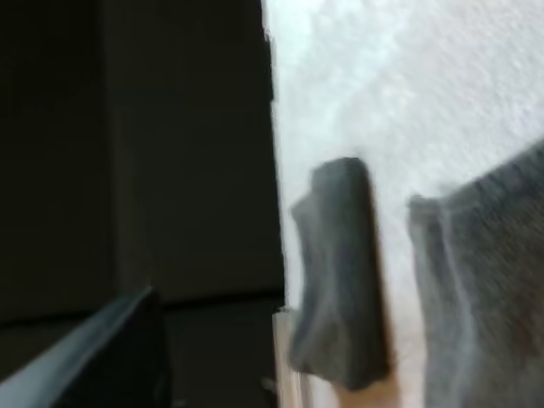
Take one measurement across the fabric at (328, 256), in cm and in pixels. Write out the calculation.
Physical span ~ 14.7 cm
Edge pixels: (320, 167), (341, 385)
Apparent span = sqrt((341 - 320)**2 + (385 - 167)**2) = 219 px
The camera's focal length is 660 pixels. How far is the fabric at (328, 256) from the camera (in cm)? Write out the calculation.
Depth = focal length * physical span / apparent span = 660 * 14.7 / 219 = 44.3 cm
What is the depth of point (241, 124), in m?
1.231
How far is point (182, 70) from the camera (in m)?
1.202
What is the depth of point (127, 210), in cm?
118.9
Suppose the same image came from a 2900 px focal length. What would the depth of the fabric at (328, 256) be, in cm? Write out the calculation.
Depth = focal length * physical span / apparent span = 2900 * 14.7 / 219 = 194.7 cm
